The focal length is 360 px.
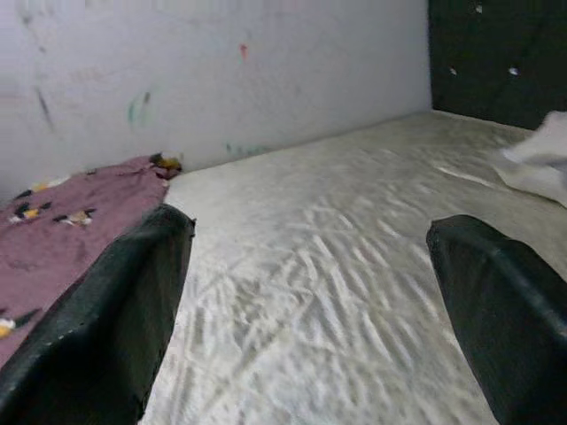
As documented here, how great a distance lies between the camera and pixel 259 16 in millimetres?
1265

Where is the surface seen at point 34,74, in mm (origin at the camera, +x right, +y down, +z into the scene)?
(-855, -458, 1201)

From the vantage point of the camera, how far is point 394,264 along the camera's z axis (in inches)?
23.95

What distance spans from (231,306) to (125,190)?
2.606 ft

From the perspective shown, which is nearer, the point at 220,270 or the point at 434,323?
the point at 434,323

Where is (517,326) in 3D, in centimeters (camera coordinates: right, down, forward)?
(4.4, 2.2, 6.7)

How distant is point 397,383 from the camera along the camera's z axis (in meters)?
0.408

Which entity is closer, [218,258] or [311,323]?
[311,323]

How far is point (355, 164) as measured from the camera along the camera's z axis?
1.084 meters

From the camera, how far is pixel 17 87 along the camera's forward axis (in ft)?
3.945

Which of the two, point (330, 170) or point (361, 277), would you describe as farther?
point (330, 170)

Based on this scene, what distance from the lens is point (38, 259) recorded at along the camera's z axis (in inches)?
34.29

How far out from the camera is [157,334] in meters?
0.077

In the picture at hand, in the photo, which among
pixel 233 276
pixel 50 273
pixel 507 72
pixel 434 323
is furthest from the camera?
pixel 507 72

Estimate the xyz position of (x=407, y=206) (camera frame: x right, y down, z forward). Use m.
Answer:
(0.266, -0.006, 0.783)

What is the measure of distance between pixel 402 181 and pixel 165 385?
698 mm

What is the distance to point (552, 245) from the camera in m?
0.574

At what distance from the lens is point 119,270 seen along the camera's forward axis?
2.55 inches

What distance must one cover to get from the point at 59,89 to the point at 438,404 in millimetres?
1422

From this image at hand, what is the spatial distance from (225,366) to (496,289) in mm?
474

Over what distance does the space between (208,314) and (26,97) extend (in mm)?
1141

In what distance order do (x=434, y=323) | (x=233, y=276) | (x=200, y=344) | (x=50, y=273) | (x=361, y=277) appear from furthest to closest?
(x=50, y=273) > (x=233, y=276) > (x=361, y=277) > (x=200, y=344) > (x=434, y=323)

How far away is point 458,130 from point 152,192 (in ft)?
3.365
